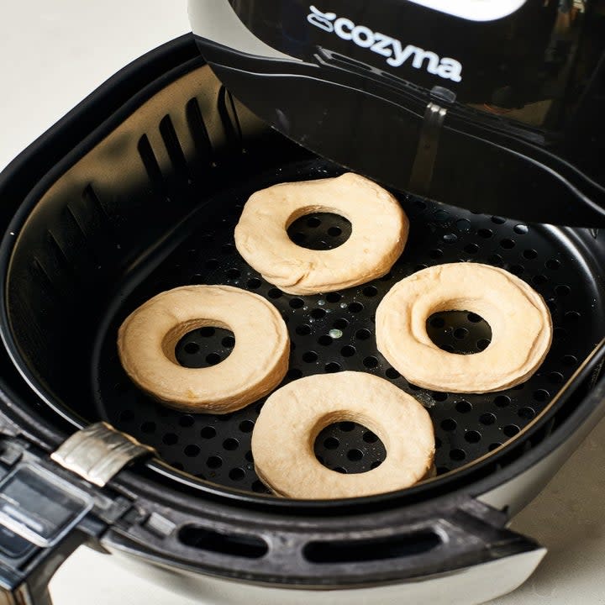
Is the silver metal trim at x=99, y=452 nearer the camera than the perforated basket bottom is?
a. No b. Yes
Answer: b
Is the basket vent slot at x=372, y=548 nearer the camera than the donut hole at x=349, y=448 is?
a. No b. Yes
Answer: b
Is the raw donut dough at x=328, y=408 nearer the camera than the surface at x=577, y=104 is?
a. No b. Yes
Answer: a
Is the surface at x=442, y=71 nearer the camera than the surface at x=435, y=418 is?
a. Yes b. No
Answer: a
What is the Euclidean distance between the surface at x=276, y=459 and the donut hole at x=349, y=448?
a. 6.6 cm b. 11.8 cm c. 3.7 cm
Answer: c
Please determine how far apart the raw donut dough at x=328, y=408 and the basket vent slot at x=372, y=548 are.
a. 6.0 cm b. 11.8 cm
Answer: b
